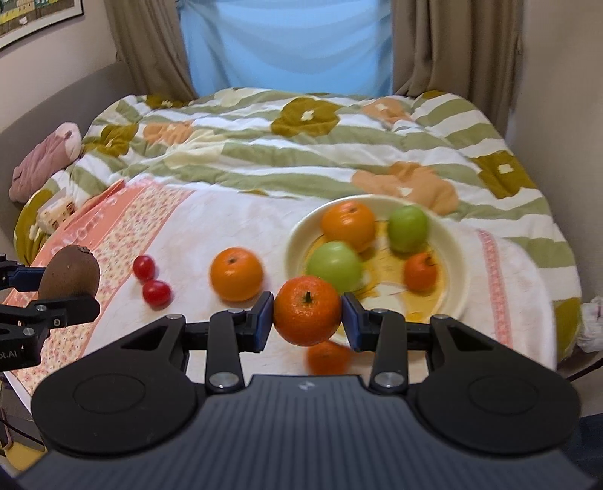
Q1. The point at (478,149) or the point at (152,26): which one is nearer the camera?
A1. The point at (478,149) sits closer.

Q2. Along the viewing direction, how far away is the point at (74,144)? [cm]
A2. Depth: 78.6 cm.

Q3. Depth check: is the point at (374,11) in front of the point at (94,371) from the camera's point of view? Return a boolean.
A3. false

Q4. Guess how far the point at (394,304) is from the lens. [cm]
A4. The point at (394,304) sits about 26.3 cm away.

Q5. What's the distance from my viewpoint to the point at (193,136)? [cm]
A5. 96.1 cm.

